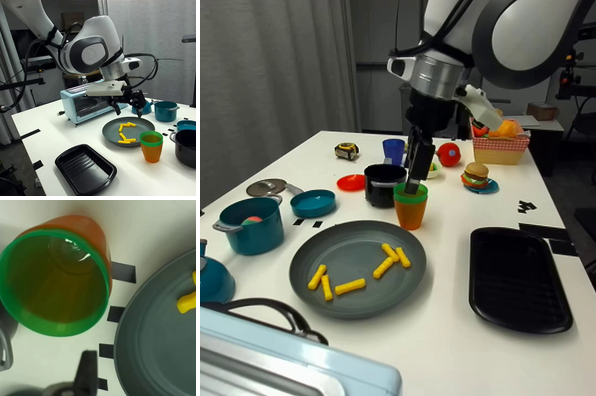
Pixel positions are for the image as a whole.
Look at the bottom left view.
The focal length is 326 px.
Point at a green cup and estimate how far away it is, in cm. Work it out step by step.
Location: (66, 328)
Opposite edges: (39, 225), (72, 335)
Size in the image = √((72 - 39)² + (335 - 225)²) = 115 px
Actual size ≈ 8.4 cm
Distance from the camera = focal length × actual size / size in the image = 326 × 8.4 / 115 = 23.8 cm
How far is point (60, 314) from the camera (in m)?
0.26
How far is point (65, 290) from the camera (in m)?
0.28
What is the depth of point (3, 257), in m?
0.21
